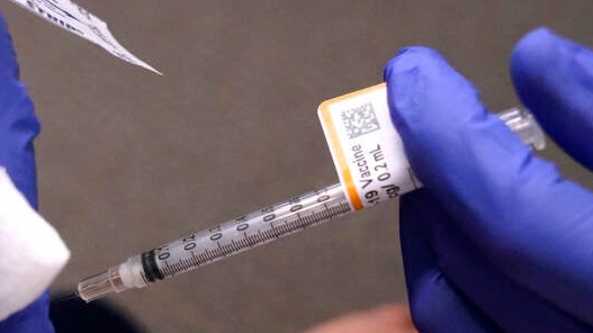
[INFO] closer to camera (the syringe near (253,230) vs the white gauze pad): white gauze pad
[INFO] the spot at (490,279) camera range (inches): 9.4
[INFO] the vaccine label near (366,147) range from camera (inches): 8.8
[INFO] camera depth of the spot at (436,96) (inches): 8.4
